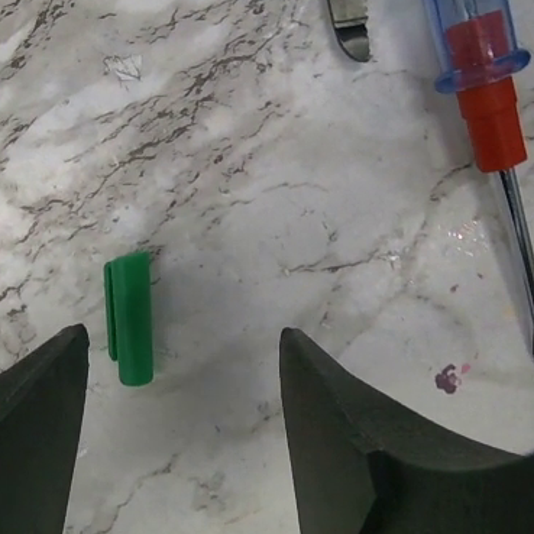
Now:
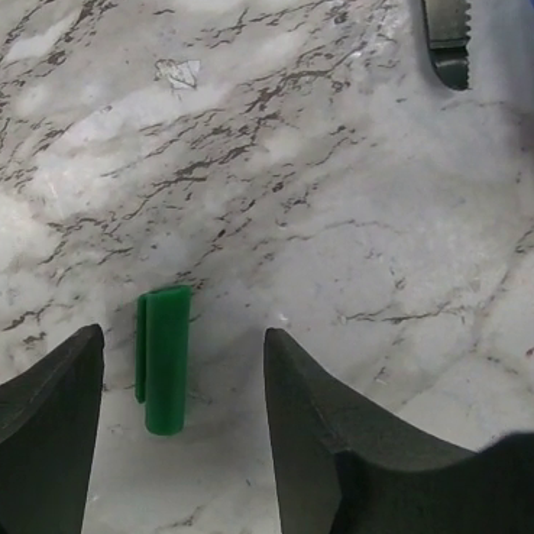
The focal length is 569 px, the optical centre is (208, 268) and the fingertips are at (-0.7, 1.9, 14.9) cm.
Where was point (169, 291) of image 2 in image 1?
[132, 259]
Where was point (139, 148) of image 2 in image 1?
[96, 134]
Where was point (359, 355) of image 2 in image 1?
[304, 303]
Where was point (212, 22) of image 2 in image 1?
[148, 21]
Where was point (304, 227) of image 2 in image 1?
[245, 193]
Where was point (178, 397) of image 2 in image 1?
[147, 354]
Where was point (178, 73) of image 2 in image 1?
[124, 67]
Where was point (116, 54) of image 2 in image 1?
[69, 55]
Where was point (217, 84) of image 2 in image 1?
[158, 74]
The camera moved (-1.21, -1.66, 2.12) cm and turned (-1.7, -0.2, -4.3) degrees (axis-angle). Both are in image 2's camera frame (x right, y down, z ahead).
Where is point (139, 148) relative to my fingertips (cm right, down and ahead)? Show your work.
Match in image 1: (96, 134)
Lens distortion: small
Without the rotation = (96, 134) rotated by (1.7, 0.2, 4.3) degrees = (108, 108)
Shift in y = 108 - 148 = -40 px
Pixels from centre = 108 - 268 = -160 px
Depth = (focal length · move down - pixels from centre · move ahead) / shift = (569 · (-1.66) - (-160) · 2.12) / (-40) = (-944.54 - (-339.2)) / (-40) = -605.34 / (-40) = 15.1 cm
Right of the camera = (x - centre x) · depth / focal length = (139 - 208) · 15.1 / 569 = -1.8 cm
Down from the camera = (y - centre y) · depth / focal length = (148 - 268) · 15.1 / 569 = -3.2 cm
From the fingertips = (right, down, depth) - fingertips = (-1.8, -3.2, 15.1) - (-0.7, 1.9, 14.9) = (-1.1, -5.1, 0.2) cm
If I closed now, would that point be between the fingertips? no
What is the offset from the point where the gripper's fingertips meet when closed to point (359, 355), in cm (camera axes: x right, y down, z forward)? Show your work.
Match in image 1: (304, 303)
Lens distortion: small
Without the rotation = (304, 303) rotated by (1.7, 0.2, 4.3) degrees = (304, 293)
Shift in y = 293 - 355 = -62 px
Pixels from centre = 293 - 268 = 25 px
Depth = (focal length · move down - pixels from centre · move ahead) / shift = (569 · (-1.66) - 25 · 2.12) / (-62) = (-944.54 - 53) / (-62) = -997.54 / (-62) = 16.1 cm
Right of the camera = (x - centre x) · depth / focal length = (359 - 208) · 16.1 / 569 = 4.3 cm
Down from the camera = (y - centre y) · depth / focal length = (355 - 268) · 16.1 / 569 = 2.5 cm
From the fingertips = (right, down, depth) - fingertips = (4.3, 2.5, 16.1) - (-0.7, 1.9, 14.9) = (5.0, 0.6, 1.2) cm
If I closed now, would that point be between the fingertips? maybe
